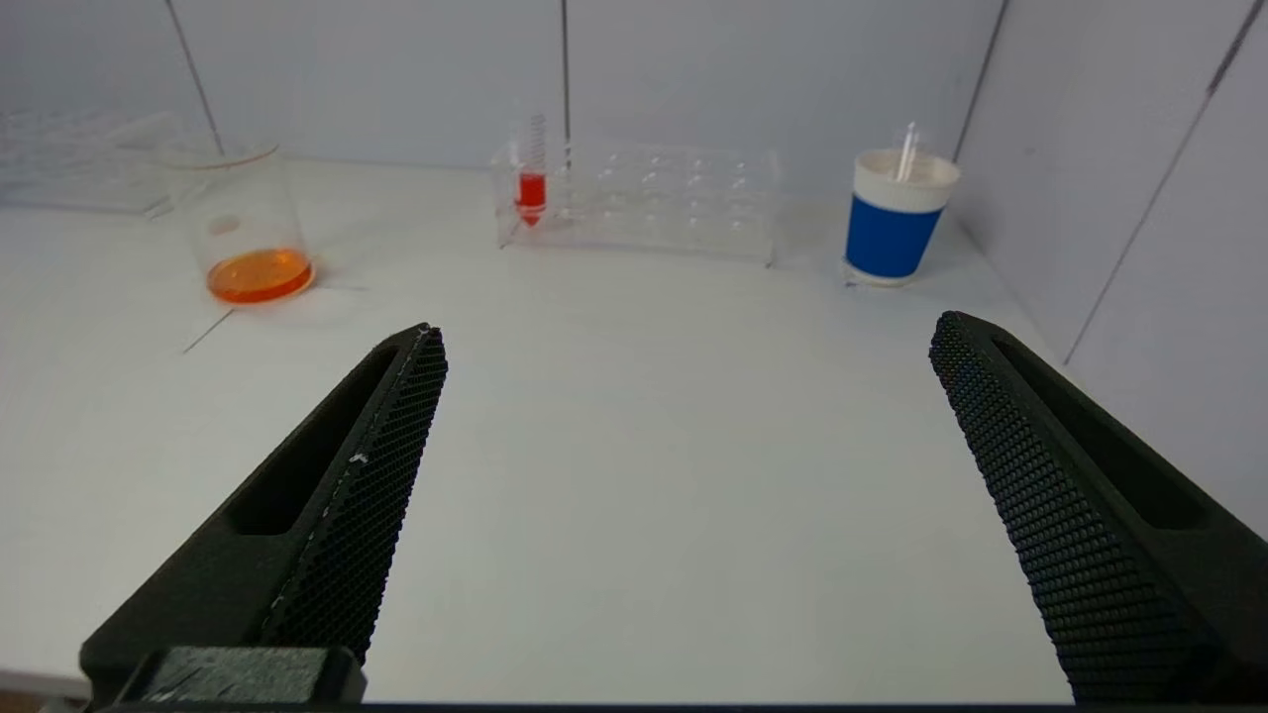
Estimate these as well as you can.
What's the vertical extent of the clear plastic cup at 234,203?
I'd say 4.1 in.
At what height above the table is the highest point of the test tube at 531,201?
It reaches 3.9 in.
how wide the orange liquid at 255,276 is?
Approximately 1.4 in.
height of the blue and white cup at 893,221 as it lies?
It's 3.4 in tall.
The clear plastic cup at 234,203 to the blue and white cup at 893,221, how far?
Roughly 18.4 in in a straight line.
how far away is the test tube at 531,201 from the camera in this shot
Its depth is about 21.6 in.
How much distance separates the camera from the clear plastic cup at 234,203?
It's about 16.9 in away.
